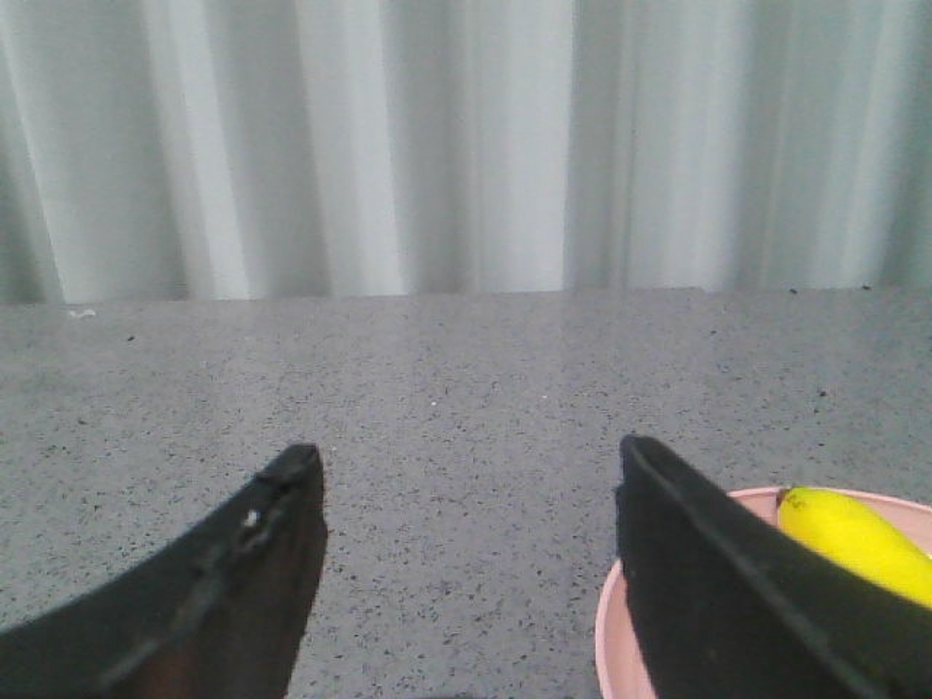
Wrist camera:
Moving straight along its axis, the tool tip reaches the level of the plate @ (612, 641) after 4.4 in.
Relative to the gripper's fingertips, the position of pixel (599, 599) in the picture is lower.
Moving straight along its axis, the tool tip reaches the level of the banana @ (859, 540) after 5.3 in.
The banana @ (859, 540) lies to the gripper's right.
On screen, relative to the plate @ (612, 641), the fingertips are higher.
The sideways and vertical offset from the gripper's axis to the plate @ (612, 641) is 2.2 in right and 5.3 in down.
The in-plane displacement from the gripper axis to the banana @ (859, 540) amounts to 6.1 in right and 4.2 in down.
